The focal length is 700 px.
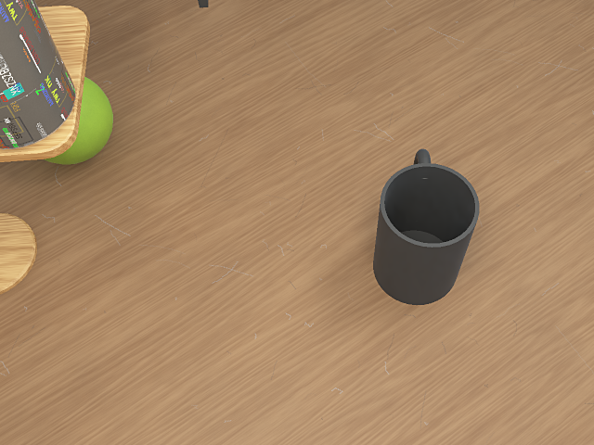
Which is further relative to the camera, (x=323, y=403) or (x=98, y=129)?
(x=98, y=129)

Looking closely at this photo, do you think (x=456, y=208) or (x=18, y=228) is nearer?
(x=456, y=208)

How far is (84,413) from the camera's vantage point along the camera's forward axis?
1.786 feet

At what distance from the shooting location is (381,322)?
0.57 meters

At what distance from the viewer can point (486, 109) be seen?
0.68 metres

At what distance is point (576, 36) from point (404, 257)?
36.6 cm

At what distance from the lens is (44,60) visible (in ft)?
1.21

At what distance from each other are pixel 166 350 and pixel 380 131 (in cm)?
28.3

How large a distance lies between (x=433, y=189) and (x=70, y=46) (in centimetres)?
28.3

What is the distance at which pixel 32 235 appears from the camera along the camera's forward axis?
2.025 feet

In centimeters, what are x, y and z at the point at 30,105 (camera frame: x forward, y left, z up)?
(37.4, 14.0, 6.2)

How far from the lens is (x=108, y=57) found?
2.394 feet

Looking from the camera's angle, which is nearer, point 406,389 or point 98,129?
point 406,389

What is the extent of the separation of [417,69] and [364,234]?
198 mm

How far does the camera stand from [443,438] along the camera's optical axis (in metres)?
0.52

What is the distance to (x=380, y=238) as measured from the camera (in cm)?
53.0

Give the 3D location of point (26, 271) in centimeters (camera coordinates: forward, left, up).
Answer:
(60.2, 22.8, -4.1)
